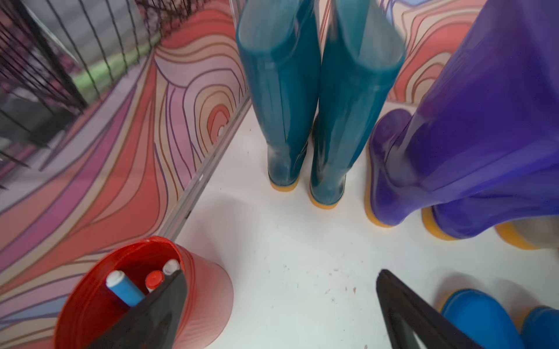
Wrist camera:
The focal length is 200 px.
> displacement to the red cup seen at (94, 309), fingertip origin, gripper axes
left: 17.0 cm, down: 9.7 cm, forward: 4.3 cm
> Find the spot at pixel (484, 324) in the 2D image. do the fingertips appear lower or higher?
higher
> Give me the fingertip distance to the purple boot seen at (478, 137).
17.1 cm
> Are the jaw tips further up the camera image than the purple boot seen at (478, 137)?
no
